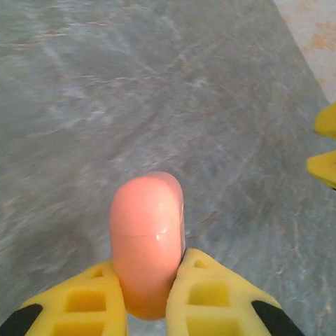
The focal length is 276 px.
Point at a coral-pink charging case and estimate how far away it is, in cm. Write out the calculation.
Location: (147, 231)
Edge pixels: (144, 175), (151, 319)
Apparent size = √((151 − 144)² + (319 − 175)²) = 144 px
Real size ≈ 4.1 cm
Depth = focal length × real size ÷ apparent size = 276 × 4.1 ÷ 144 = 7.9 cm
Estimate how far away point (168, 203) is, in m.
0.08
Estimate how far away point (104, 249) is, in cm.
15.6
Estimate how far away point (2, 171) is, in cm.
13.9
